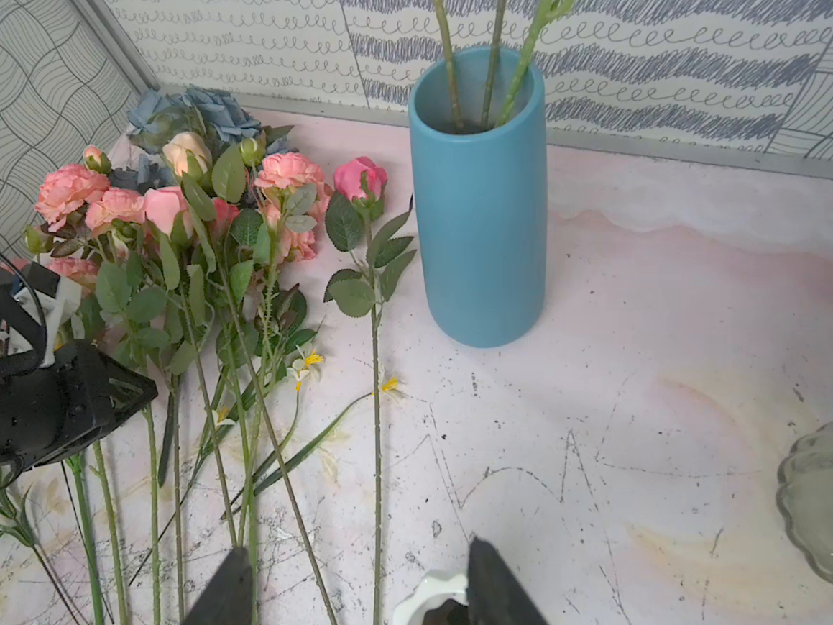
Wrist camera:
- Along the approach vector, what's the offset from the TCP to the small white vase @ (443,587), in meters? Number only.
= 0.059
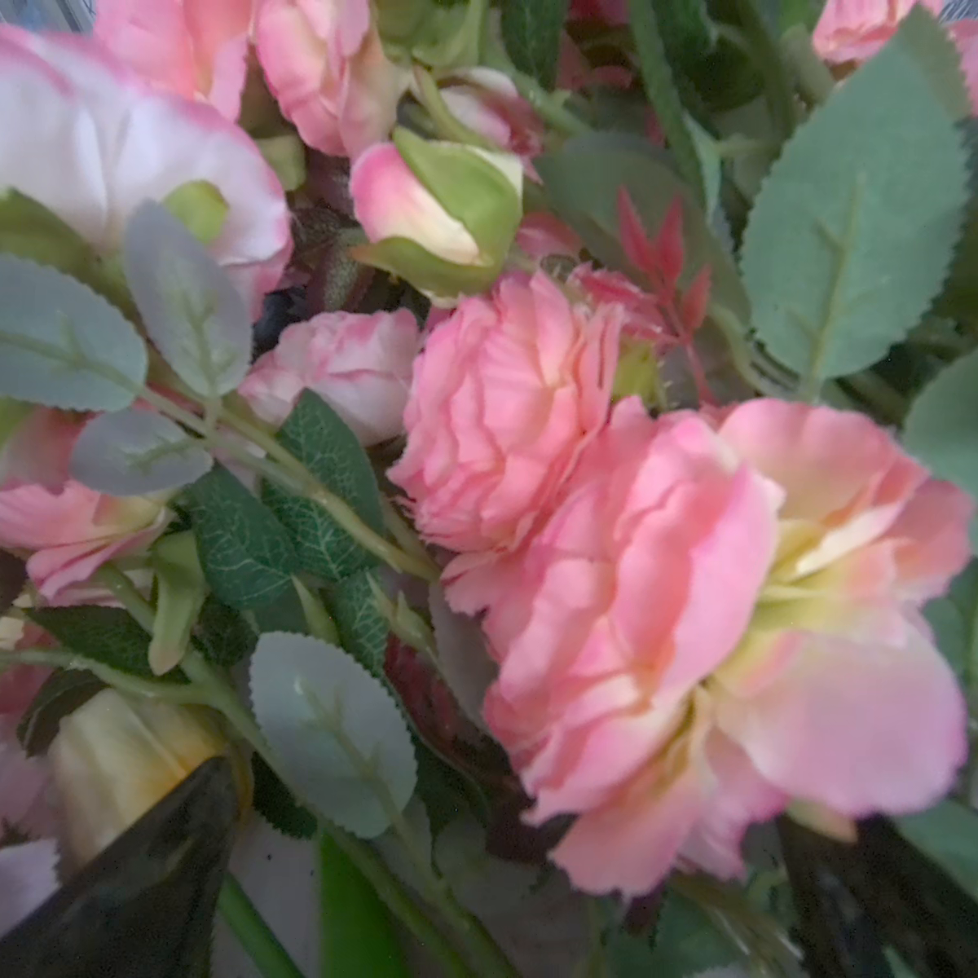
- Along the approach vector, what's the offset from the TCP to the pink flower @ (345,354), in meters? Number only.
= 0.056
